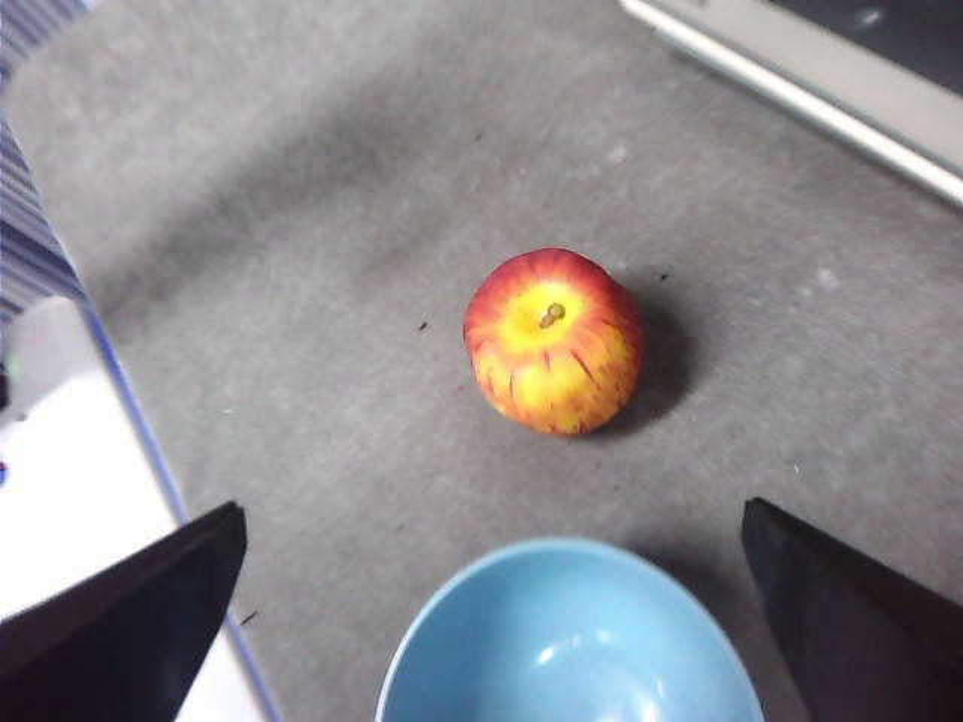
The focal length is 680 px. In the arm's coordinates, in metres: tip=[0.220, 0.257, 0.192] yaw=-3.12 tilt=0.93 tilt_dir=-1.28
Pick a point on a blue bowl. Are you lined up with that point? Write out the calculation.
Blue bowl: pixel (571, 640)
Spot straight below the gripper: (632, 636)
Offset right in the picture ~ -0.025 m
Offset up in the picture ~ 0.001 m
Picture right, in the arm's axes = (cos(yaw), sin(yaw)) = (cos(-3.12), sin(-3.12)) = (-1.000, -0.022)
Picture up, in the arm's axes = (-sin(yaw), cos(yaw)) = (0.022, -1.000)
Move = offset right * picture right + offset up * picture up = -0.025 * (-1.000, -0.022) + 0.001 * (0.022, -1.000) = (0.025, 0.000) m
Goal = tip + move = (0.220, 0.257) + (0.025, 0.000) = (0.245, 0.257) m
Length of the move = sqrt(0.025**2 + 0.000**2) = 0.025 m
Lined up (within 0.02 m)? 0.025 >= 0.02, so no
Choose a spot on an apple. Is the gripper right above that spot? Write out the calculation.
Apple: pixel (552, 342)
Spot straight below the gripper: (632, 636)
Offset right in the picture ~ -0.012 m
Offset up in the picture ~ 0.096 m
Picture right, in the arm's axes = (cos(yaw), sin(yaw)) = (cos(-3.12), sin(-3.12)) = (-1.000, -0.022)
Picture up, in the arm's axes = (-sin(yaw), cos(yaw)) = (0.022, -1.000)
Move = offset right * picture right + offset up * picture up = -0.012 * (-1.000, -0.022) + 0.096 * (0.022, -1.000) = (0.014, -0.096) m
Goal = tip + move = (0.220, 0.257) + (0.014, -0.096) = (0.234, 0.161) m
Length of the move = sqrt(0.014**2 + (-0.096)**2) = 0.097 m
Lined up (within 0.02 m)? 0.097 >= 0.02, so no
